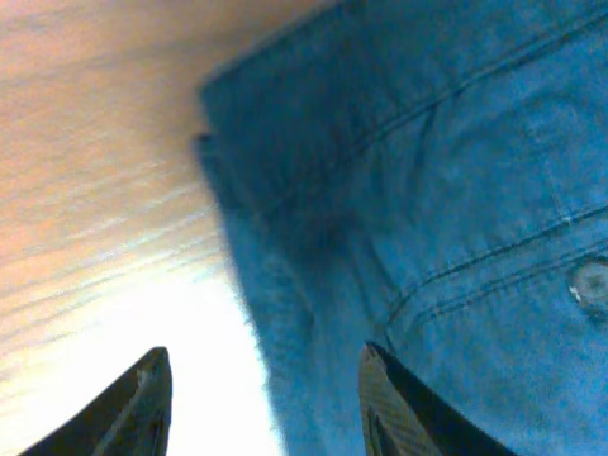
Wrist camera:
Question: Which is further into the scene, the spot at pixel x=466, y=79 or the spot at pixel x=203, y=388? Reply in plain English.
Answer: It would be the spot at pixel x=203, y=388.

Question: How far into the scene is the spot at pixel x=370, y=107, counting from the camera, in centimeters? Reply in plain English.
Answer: Depth: 13.2 cm.

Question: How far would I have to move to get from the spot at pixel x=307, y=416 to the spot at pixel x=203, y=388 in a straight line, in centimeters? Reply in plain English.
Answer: It comes to 4.2 cm.

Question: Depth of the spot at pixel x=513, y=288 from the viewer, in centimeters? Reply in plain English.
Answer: Estimated at 14.3 cm.

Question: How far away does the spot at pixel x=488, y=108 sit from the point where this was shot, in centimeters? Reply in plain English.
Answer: That's 13.3 cm.

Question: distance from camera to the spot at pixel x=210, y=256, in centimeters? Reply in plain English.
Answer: Looks like 15.0 cm.

